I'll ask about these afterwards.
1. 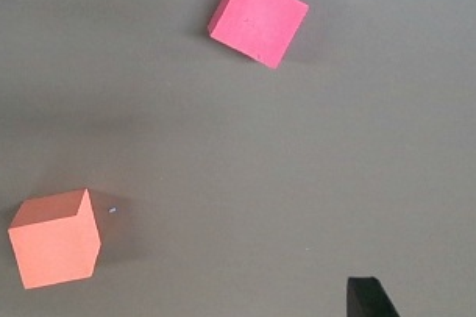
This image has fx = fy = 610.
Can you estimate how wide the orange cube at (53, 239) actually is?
around 8.3 centimeters
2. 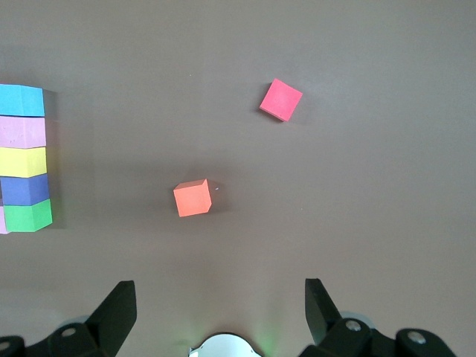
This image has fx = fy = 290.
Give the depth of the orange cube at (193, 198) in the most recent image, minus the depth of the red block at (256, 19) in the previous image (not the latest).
9.7 centimeters
